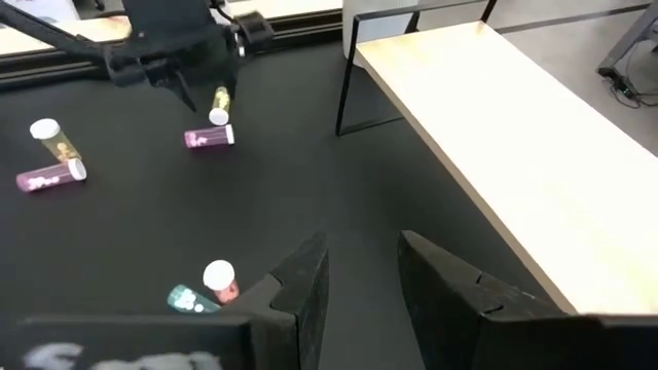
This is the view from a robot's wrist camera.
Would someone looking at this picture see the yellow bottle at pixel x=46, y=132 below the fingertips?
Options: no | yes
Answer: no
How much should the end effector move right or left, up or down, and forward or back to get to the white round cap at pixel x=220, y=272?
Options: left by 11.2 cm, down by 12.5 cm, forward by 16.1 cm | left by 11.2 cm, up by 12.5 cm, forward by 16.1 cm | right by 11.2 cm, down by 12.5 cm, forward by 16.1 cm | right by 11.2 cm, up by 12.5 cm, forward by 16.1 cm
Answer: left by 11.2 cm, down by 12.5 cm, forward by 16.1 cm
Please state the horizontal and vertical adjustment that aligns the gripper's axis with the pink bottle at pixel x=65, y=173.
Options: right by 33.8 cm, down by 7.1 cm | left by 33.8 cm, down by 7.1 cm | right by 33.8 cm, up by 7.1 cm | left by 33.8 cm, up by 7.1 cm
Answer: left by 33.8 cm, down by 7.1 cm
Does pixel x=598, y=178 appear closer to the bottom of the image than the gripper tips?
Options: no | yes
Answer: no
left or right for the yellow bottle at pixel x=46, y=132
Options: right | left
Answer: left
